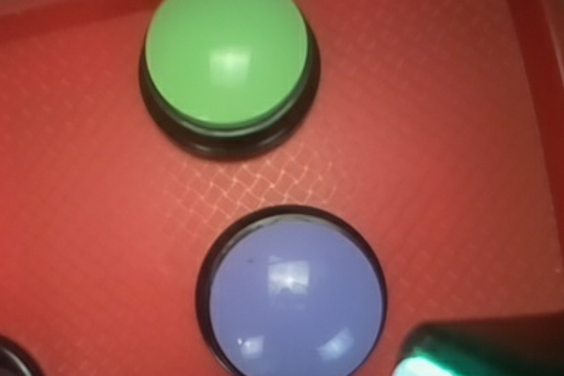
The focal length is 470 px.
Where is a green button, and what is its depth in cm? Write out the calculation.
Pixel: (228, 37)
Edge pixels: (145, 49), (306, 49)
Apparent size = 306 - 145 = 161 px
Actual size ~ 7.0 cm
Distance from the camera = focal length * actual size / apparent size = 470 * 7.0 / 161 = 20.4 cm
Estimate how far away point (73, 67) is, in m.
0.24
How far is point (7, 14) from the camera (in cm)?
23.5
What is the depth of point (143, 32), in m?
0.24
